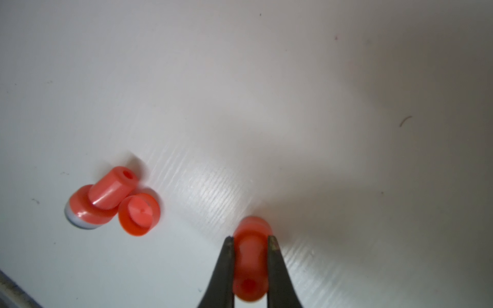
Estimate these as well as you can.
The red stamp width? Reply in plain English.
Close to 2.1 centimetres.
From the camera, how far is the white table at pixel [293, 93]? Reply in plain English.
About 9.9 centimetres.
